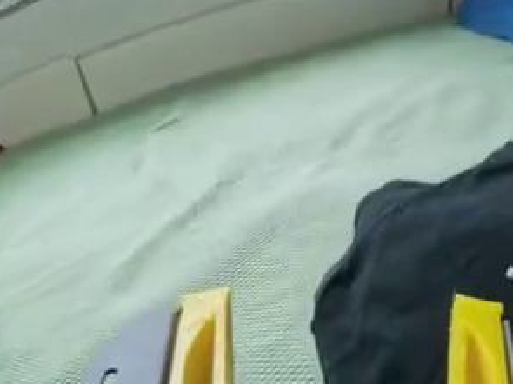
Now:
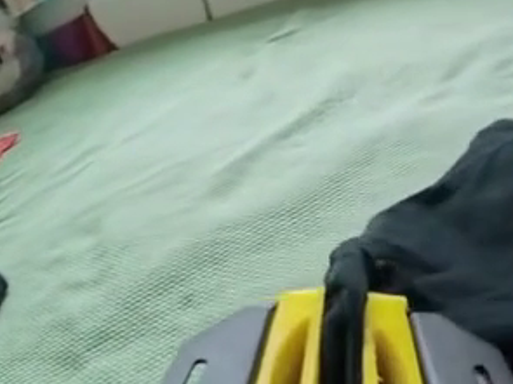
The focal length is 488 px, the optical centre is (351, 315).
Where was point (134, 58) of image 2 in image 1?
[22, 159]
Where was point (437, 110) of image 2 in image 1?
[327, 180]
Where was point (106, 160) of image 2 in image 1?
[0, 266]
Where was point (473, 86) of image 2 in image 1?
[359, 153]
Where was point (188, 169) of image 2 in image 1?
[84, 267]
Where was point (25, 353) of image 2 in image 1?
out of view
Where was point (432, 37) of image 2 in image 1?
[314, 110]
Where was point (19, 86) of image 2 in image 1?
out of view
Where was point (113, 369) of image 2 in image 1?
out of view
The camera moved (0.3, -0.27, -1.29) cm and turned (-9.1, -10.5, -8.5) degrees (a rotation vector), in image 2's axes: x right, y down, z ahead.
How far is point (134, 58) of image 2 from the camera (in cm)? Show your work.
Same point in image 1: (22, 159)
Lens distortion: too large to triangulate
Depth by eye ≈ 119.1 cm
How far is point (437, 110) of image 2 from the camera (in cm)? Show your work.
Same point in image 1: (327, 180)
Lens distortion: too large to triangulate
Depth by eye ≈ 60.9 cm
